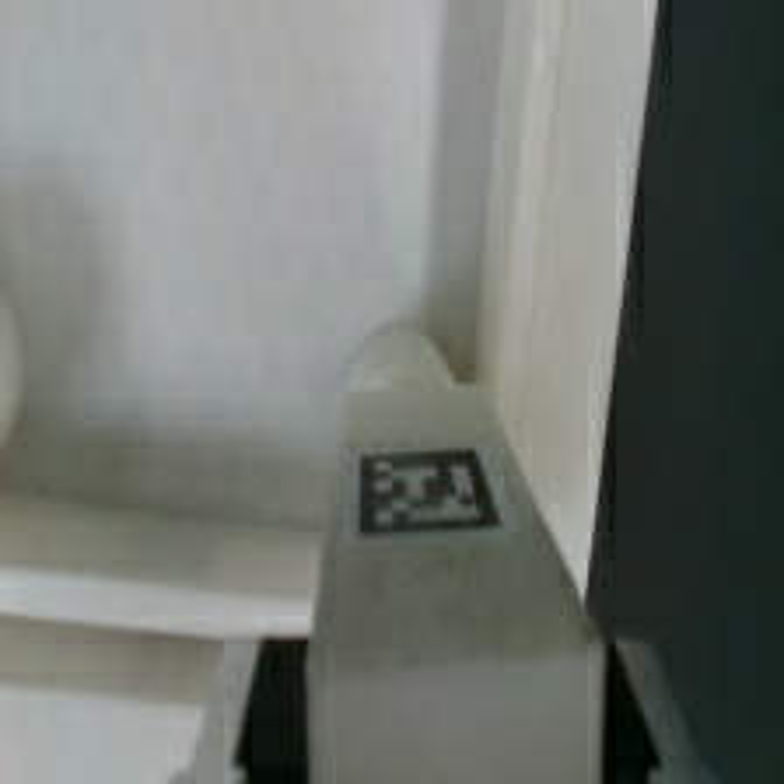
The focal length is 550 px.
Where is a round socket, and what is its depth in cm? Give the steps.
Location: (411, 358)
Endpoints: (356, 361), (443, 353)
Size in the image = √((443 − 356)² + (361 − 353)²) = 87 px
True size ≈ 2.3 cm
Depth = focal length × true size / size in the image = 550 × 2.3 / 87 = 14.5 cm
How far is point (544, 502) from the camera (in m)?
0.13
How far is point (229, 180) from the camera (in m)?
0.14
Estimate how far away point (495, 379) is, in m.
0.13
